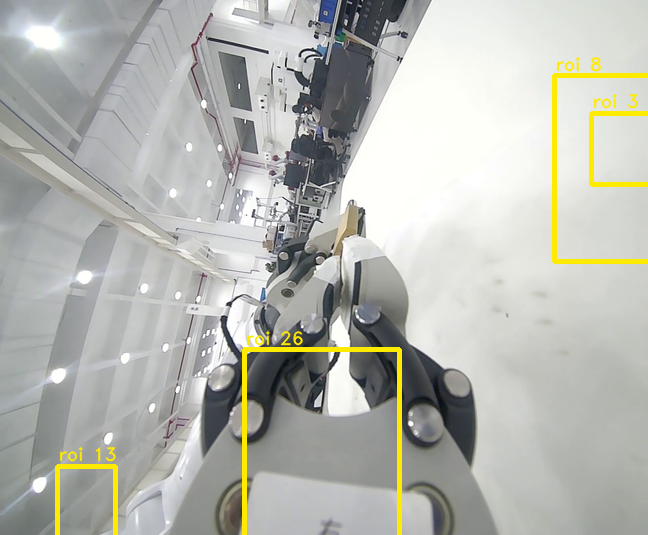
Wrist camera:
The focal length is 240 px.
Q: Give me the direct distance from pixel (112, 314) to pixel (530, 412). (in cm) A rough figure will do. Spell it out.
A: five hundred six centimetres
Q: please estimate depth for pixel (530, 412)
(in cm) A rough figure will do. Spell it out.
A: twelve centimetres
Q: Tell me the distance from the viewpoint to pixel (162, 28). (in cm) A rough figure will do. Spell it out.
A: three hundred thirty-one centimetres
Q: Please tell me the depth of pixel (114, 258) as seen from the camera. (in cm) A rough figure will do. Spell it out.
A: three hundred fifty-one centimetres
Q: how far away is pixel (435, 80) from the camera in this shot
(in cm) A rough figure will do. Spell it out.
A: twenty-six centimetres
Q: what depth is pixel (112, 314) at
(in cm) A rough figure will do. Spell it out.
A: three hundred sixty-one centimetres
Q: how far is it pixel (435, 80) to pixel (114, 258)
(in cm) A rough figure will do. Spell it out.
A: four hundred seventy-three centimetres
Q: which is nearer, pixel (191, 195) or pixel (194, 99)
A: pixel (194, 99)
